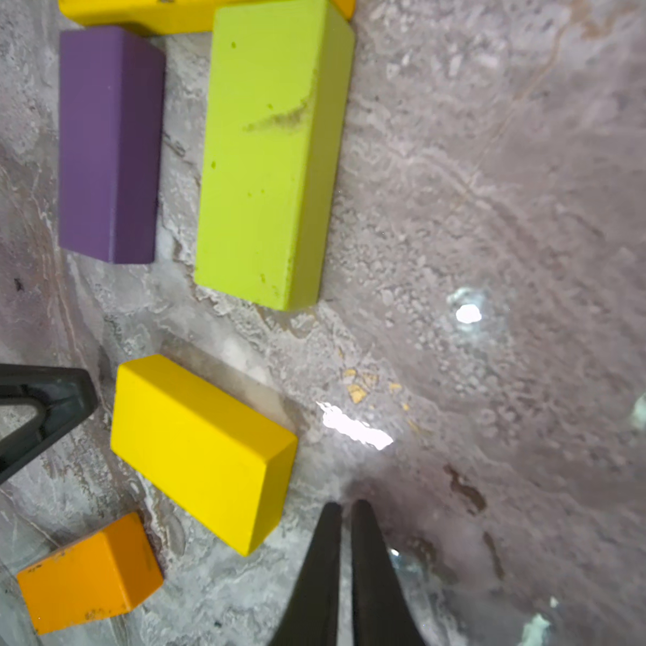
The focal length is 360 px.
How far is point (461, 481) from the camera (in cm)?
8.5
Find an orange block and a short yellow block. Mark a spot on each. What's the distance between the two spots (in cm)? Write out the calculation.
Orange block: pixel (87, 576), depth ≈ 13.9 cm
Short yellow block: pixel (204, 447), depth ≈ 10.0 cm
Gap in the image plane ≈ 8.5 cm
Depth gap = 13.9 − 10.0 = 3.9 cm
Distance = √(gap in the image plane² + depth gap²) = √(8.5² + 3.9²) = 9.4 cm
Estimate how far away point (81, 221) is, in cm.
11.4
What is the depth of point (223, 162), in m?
0.09
